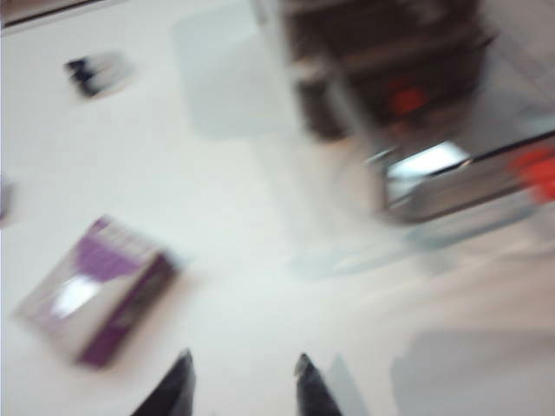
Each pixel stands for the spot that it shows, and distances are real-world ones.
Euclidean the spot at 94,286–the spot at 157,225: 2.6 in
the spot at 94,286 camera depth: 8.6 in
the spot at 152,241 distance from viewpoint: 10.6 in
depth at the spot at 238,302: 9.2 in
